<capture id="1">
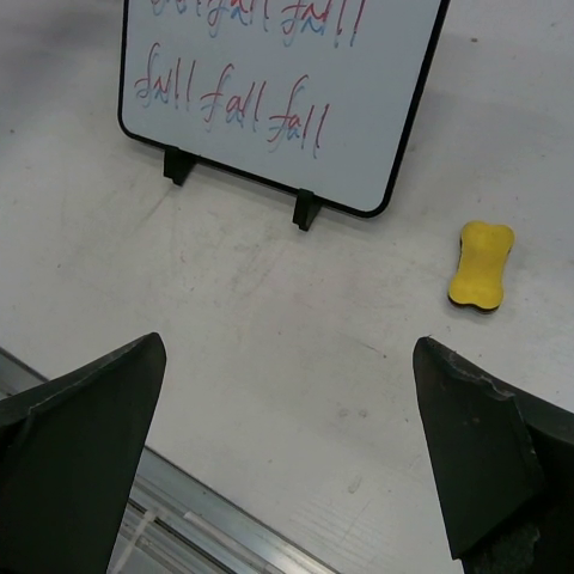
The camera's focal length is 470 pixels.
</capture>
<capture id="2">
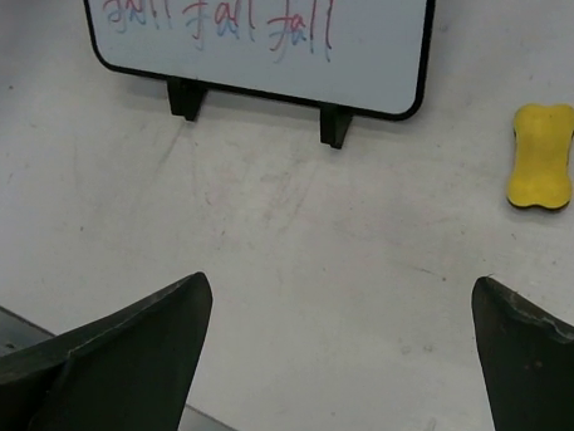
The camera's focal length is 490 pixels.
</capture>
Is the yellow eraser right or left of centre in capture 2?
right
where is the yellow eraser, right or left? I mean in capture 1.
right
